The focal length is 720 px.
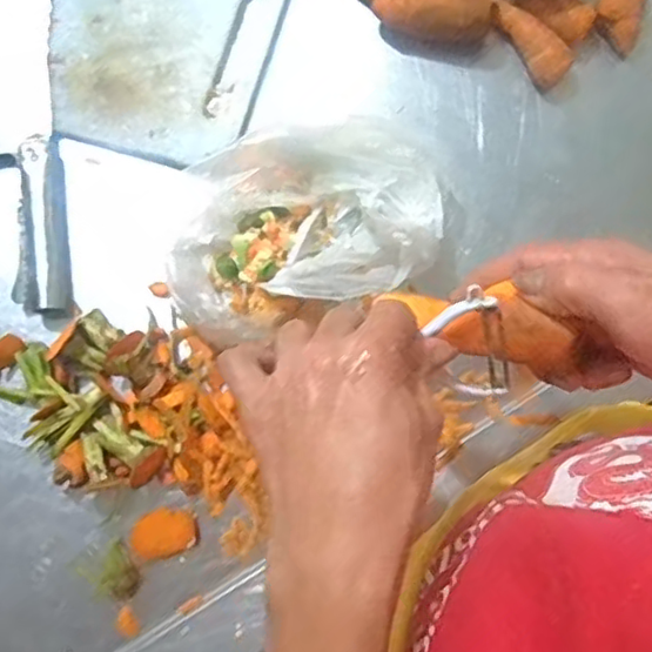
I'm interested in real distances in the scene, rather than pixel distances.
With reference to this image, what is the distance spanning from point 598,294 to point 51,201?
0.417 metres

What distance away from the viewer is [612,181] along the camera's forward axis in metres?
0.581

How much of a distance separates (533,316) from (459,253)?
0.728ft

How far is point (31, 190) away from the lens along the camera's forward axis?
0.558 metres

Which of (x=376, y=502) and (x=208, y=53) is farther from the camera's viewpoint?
(x=208, y=53)

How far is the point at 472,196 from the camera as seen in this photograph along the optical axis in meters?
0.578

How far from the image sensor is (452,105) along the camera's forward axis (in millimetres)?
588

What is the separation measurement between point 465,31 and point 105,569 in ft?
1.617

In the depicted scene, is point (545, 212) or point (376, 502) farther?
point (545, 212)

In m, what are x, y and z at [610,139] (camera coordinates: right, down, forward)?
(0.236, -0.155, 0.586)

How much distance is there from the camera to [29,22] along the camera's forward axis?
579 mm

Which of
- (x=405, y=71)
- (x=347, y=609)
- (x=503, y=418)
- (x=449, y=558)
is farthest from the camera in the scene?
(x=405, y=71)

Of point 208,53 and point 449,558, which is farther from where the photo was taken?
point 208,53

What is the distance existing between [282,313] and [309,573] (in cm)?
27.5

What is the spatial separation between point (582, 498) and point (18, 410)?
41.1 cm

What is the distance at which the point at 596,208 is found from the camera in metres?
0.577

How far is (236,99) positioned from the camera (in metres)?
0.583

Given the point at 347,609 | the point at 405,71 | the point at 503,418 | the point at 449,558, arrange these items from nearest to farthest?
the point at 347,609, the point at 449,558, the point at 503,418, the point at 405,71

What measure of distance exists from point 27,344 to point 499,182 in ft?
1.280

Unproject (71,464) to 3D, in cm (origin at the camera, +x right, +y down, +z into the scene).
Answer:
(-18.3, 9.9, 53.0)

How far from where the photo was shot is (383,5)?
0.571m

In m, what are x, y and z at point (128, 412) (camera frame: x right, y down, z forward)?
(-0.145, 0.064, 0.539)

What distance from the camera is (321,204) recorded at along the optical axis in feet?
1.829
